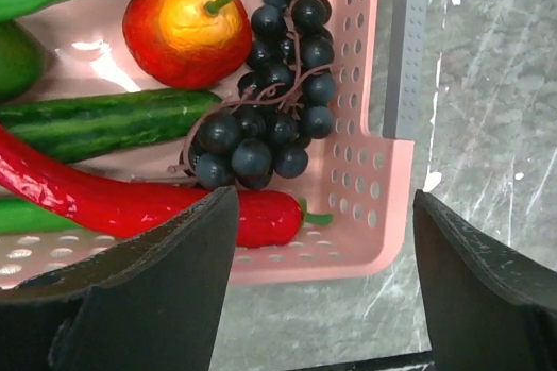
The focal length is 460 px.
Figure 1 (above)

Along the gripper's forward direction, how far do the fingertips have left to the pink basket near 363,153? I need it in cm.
7.0 cm

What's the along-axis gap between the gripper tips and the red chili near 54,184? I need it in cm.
2.1 cm

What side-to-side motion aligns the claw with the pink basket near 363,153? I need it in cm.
1.5 cm to the right

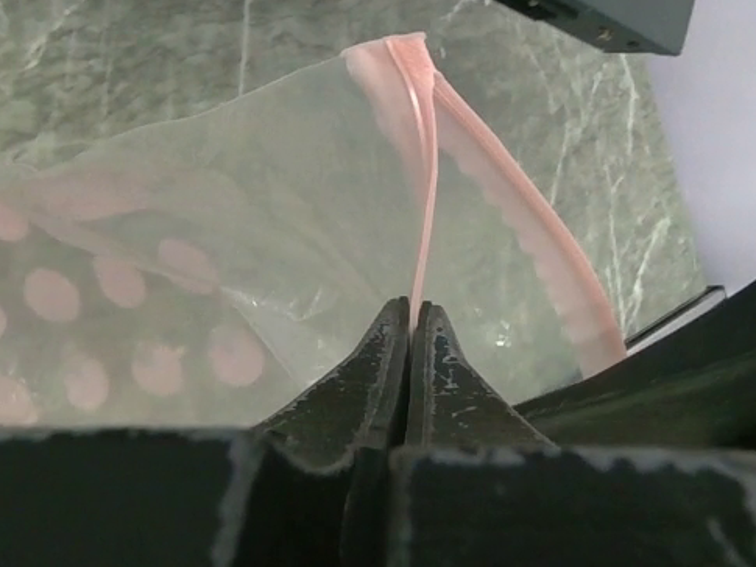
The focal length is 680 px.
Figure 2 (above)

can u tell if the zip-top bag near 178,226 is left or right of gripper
Left

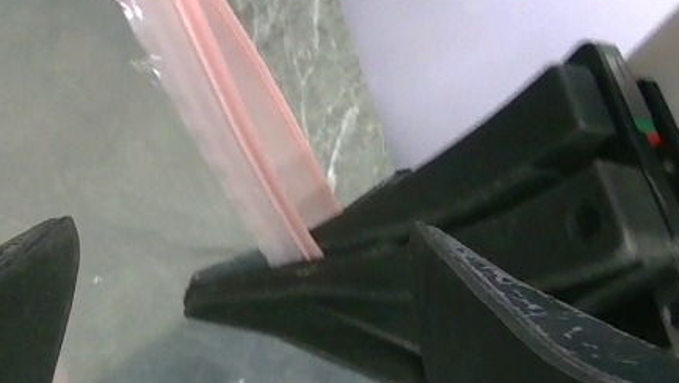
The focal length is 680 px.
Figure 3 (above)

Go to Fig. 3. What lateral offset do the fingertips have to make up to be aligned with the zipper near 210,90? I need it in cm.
0.7 cm to the left

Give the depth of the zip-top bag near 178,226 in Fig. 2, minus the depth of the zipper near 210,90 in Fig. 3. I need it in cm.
23.2 cm

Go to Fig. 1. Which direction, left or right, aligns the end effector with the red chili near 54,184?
Left

